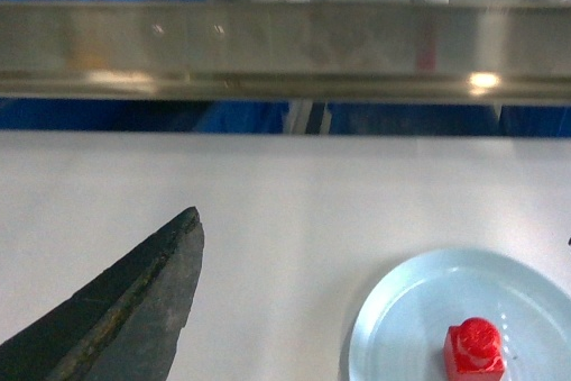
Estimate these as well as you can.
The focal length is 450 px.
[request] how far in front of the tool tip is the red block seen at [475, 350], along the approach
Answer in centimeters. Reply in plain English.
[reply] Depth-wise, along the approach, the red block seen at [475, 350] lies in front of the fingers by 10.4 cm.
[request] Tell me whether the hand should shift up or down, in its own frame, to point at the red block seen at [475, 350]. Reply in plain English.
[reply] To aim directly at the red block seen at [475, 350], the end effector must shift, in its own frame, down.
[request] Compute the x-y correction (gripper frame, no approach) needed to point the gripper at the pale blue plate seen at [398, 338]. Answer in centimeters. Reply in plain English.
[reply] In gripper coordinates, pointing the fingers straight at the pale blue plate seen at [398, 338] calls for a shift of 2.6 cm to the right and 23.6 cm down.
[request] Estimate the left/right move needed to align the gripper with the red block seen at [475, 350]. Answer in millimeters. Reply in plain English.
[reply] The left-right offset of the red block seen at [475, 350] with respect to the end effector is 70 mm to the right.
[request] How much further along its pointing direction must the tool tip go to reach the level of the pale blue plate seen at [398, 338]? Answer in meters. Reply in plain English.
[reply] The gripper's remaining advance to be level with the pale blue plate seen at [398, 338] is 0.136 m.
